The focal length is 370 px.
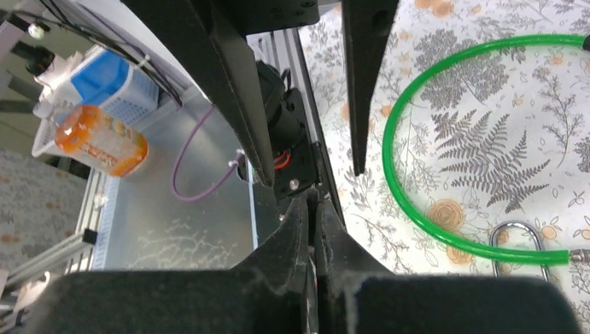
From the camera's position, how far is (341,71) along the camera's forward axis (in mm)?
595

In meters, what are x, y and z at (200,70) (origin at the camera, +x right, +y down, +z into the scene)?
(-0.035, -0.036, 0.140)

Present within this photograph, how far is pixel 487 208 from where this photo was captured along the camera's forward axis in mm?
375

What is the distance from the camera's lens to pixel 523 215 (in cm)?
35.2

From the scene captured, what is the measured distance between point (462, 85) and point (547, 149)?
135 millimetres

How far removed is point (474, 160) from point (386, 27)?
1.081 feet

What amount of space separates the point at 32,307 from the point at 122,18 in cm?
63.4

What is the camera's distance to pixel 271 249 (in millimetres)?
94

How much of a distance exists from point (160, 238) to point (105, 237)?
6.72 inches

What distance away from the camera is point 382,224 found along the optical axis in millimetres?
432

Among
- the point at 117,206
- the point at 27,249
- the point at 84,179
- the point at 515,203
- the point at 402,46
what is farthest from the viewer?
the point at 84,179

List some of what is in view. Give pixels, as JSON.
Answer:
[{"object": "green cable", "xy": [387, 148]}]

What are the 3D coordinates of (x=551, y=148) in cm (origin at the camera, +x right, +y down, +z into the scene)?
(26.7, -1.9, 36.7)

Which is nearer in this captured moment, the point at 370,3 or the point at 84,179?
the point at 370,3

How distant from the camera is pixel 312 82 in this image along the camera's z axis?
2.042ft

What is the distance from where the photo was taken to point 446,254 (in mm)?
377

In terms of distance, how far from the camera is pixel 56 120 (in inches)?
28.54

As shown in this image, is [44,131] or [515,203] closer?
[515,203]
